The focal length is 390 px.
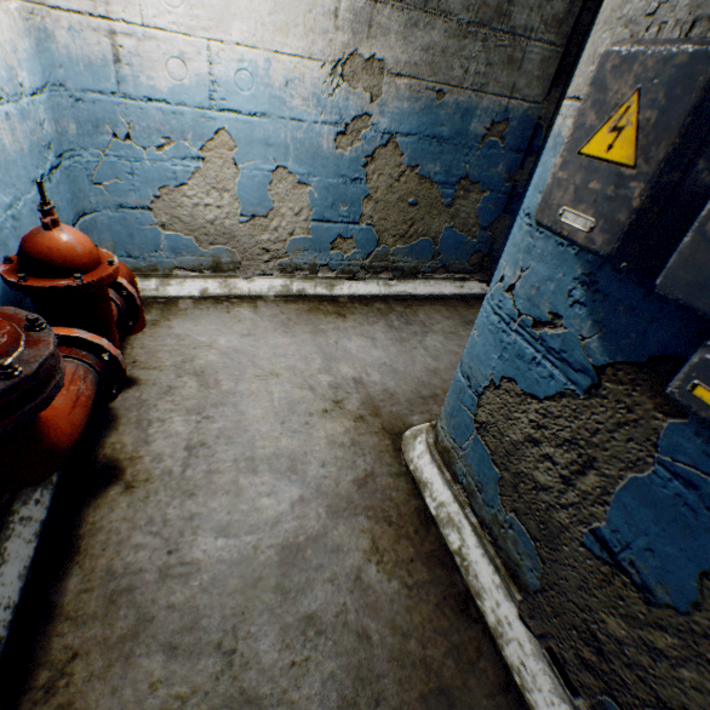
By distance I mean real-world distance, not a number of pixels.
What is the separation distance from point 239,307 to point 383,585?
7.04 ft

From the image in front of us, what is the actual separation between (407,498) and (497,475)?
513 millimetres

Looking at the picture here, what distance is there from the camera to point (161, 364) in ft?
7.51

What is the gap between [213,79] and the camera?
224 centimetres

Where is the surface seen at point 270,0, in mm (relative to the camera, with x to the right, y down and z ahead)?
(-468, -1967, 2111)

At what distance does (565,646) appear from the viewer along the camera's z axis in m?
1.22

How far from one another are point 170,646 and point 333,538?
65 centimetres

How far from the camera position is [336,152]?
106 inches

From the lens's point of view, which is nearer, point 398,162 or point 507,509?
point 507,509

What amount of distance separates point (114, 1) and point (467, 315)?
10.0 feet

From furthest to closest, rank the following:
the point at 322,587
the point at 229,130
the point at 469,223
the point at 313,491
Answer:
the point at 469,223 > the point at 229,130 > the point at 313,491 > the point at 322,587

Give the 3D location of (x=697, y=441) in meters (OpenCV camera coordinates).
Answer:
(0.74, 0.19, 0.85)

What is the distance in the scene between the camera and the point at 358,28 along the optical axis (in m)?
2.31

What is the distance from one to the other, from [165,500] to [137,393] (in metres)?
0.72

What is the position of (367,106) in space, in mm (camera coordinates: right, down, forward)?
(85, -1672, 2576)

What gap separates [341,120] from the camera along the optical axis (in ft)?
8.46

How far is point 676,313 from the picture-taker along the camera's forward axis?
87 cm

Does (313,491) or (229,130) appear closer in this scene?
(313,491)

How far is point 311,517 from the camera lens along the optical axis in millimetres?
1674

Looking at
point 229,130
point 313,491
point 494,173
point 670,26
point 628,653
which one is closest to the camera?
point 670,26

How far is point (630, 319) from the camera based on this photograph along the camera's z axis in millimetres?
968

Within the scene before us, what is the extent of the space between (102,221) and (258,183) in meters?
1.04

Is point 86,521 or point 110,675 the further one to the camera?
point 86,521
